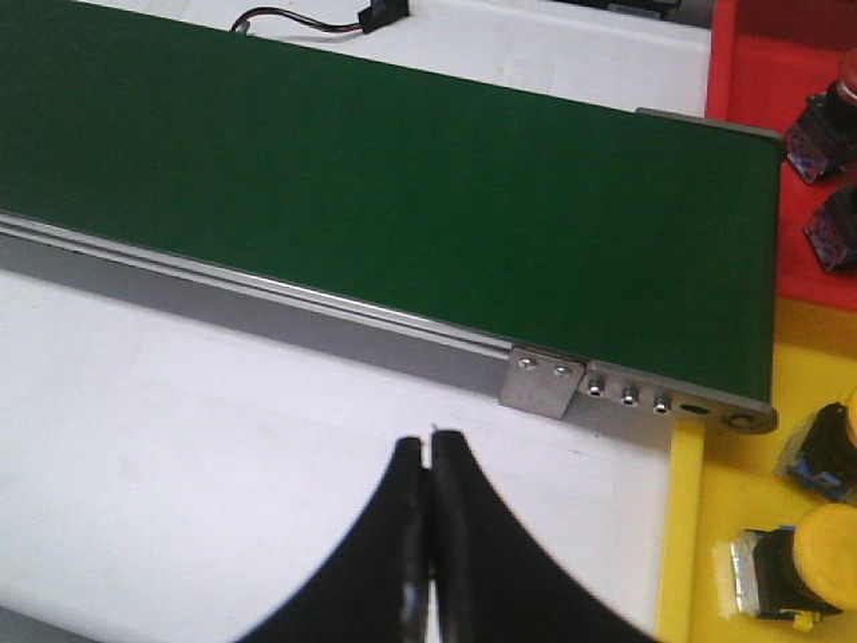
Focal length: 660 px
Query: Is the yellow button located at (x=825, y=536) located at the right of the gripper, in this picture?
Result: yep
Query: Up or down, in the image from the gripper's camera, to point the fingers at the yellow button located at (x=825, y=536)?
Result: down
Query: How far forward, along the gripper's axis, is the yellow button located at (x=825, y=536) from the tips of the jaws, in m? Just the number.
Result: 0.102
